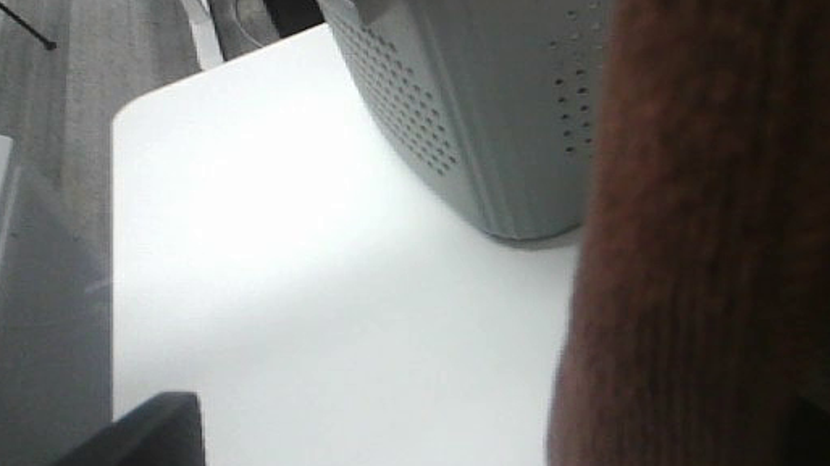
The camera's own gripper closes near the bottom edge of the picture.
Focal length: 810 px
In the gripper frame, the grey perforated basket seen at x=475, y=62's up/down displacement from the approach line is 3 centimetres up.
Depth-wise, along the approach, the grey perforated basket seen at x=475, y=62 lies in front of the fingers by 16 centimetres.
